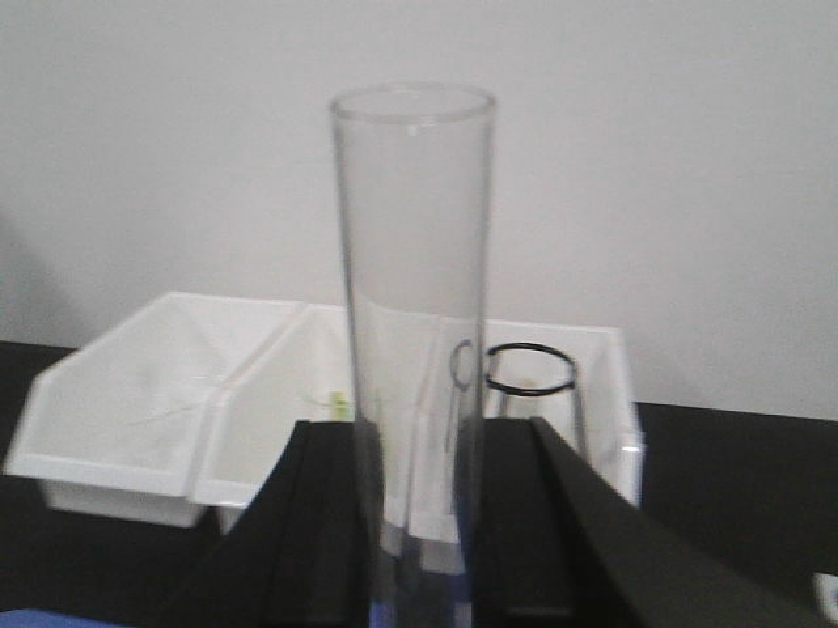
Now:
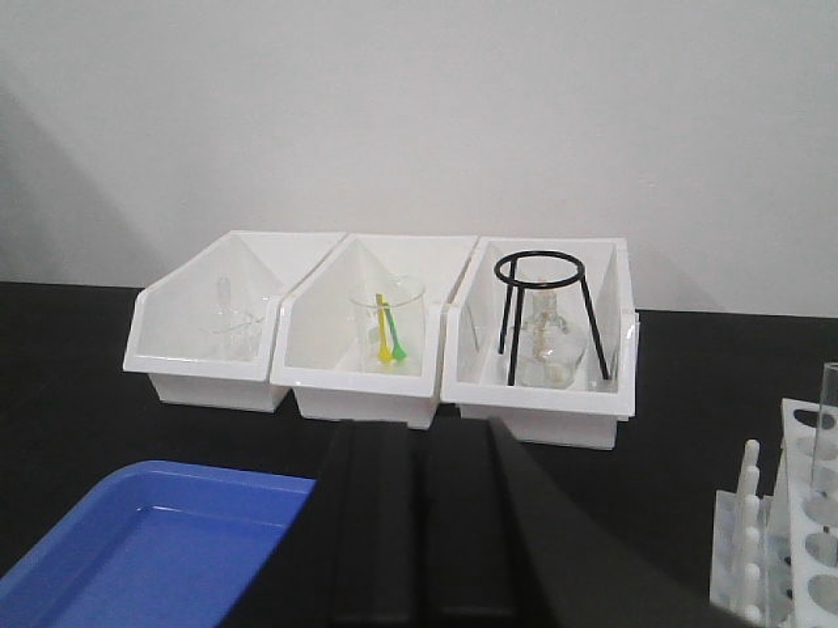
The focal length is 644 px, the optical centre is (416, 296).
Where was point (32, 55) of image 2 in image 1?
out of view
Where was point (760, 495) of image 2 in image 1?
out of view
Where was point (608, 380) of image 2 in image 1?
hidden
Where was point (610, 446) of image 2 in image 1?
hidden
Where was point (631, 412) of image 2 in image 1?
hidden
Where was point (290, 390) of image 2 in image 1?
[211, 509]
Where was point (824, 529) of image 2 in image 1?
out of view
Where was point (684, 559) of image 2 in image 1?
out of view
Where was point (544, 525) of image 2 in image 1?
on the gripper
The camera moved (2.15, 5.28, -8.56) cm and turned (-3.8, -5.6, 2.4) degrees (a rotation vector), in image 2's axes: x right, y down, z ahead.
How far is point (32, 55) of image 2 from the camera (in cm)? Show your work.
Match in image 1: out of view, so can't triangulate
Depth ≈ 83.6 cm
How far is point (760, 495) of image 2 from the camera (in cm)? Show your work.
Match in image 1: out of view, so can't triangulate
Depth ≈ 48.9 cm
